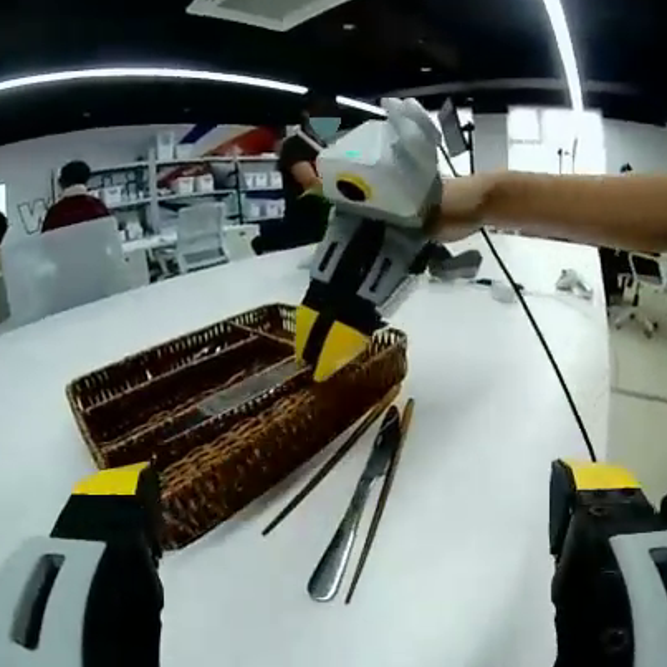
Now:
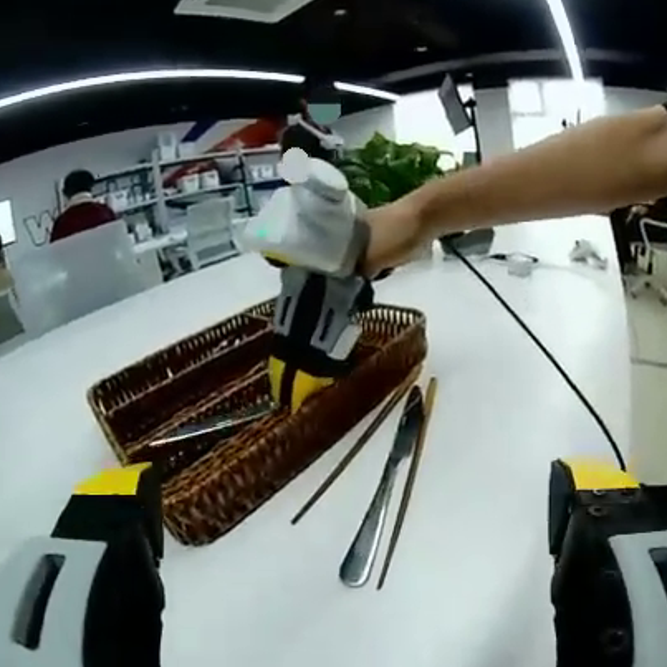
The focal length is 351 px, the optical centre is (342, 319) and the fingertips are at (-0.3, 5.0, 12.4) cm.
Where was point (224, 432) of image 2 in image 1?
[199, 439]
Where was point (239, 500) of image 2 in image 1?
[210, 508]
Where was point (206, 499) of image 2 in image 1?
[177, 504]
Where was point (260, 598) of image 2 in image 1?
[229, 605]
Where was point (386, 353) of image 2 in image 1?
[365, 371]
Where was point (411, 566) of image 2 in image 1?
[381, 583]
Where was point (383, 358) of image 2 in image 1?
[362, 376]
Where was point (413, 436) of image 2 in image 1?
[388, 455]
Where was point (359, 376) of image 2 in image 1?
[338, 392]
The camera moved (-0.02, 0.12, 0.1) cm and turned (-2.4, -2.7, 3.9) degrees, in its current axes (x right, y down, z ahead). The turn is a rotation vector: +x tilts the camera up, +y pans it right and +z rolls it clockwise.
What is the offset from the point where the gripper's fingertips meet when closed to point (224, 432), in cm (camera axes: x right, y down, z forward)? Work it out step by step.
Match in image 1: (199, 439)
Lens distortion: too large to triangulate
Depth by eye ≈ 29.5 cm
Right of the camera ≈ -10.8 cm
Down from the camera ≈ 10.3 cm
From the fingertips = (right, down, depth) − fingertips = (-10.8, 10.3, 29.5) − (-0.3, 5.0, 12.4) = (-10.5, 5.3, 17.1) cm
Between the fingers? no
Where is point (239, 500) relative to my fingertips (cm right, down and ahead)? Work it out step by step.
Match in image 1: (210, 508)
Lens distortion: too large to triangulate
Depth by eye ≈ 21.7 cm
Right of the camera ≈ -7.4 cm
Down from the camera ≈ 12.8 cm
From the fingertips = (right, down, depth) − fingertips = (-7.4, 12.8, 21.7) − (-0.3, 5.0, 12.4) = (-7.1, 7.8, 9.3) cm
Between the fingers? no
